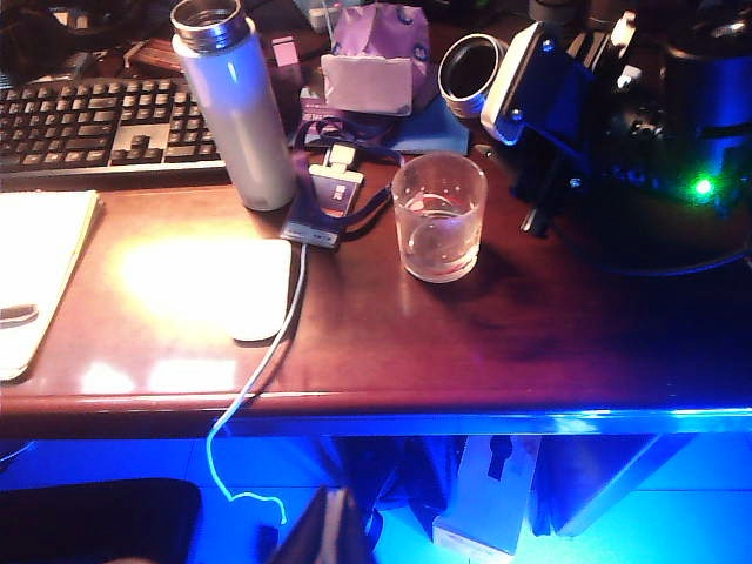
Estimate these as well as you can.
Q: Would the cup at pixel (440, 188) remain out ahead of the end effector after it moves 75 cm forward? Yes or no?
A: no
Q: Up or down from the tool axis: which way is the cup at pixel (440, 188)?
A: down
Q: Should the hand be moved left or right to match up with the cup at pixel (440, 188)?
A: right
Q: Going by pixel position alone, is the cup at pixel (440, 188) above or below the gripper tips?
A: above
